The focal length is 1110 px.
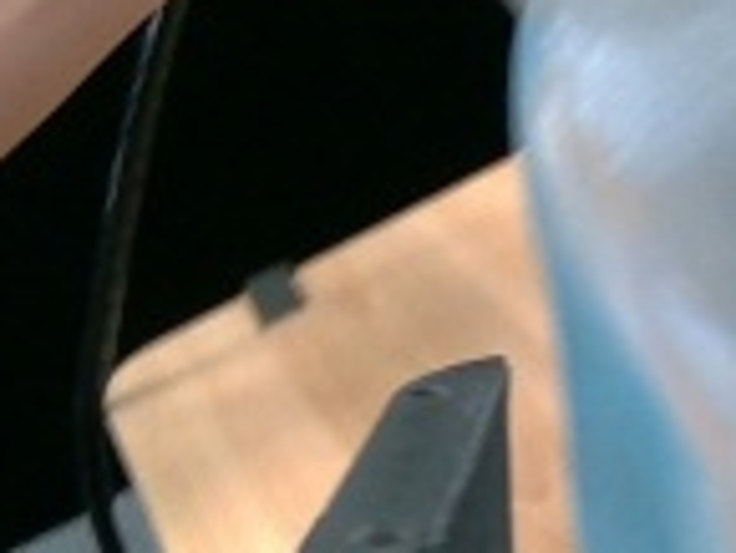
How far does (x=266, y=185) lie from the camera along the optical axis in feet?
4.12

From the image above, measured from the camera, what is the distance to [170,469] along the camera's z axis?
0.40 m

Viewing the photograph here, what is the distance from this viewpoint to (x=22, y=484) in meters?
1.26

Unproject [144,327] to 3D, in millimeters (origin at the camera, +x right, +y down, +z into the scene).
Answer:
(-225, 57, 1256)

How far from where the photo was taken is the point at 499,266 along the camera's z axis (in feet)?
1.43

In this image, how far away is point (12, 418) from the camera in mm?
1222

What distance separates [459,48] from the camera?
129.5cm

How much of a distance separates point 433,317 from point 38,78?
0.15m

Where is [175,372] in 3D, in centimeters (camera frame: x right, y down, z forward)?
(-7.3, 3.9, 46.8)

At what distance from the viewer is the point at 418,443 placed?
0.313ft

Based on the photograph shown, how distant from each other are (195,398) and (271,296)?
63mm

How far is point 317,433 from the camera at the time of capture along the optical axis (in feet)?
1.26

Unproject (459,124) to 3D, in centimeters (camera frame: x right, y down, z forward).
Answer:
(11.1, -17.7, 132.8)

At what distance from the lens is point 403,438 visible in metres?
0.10
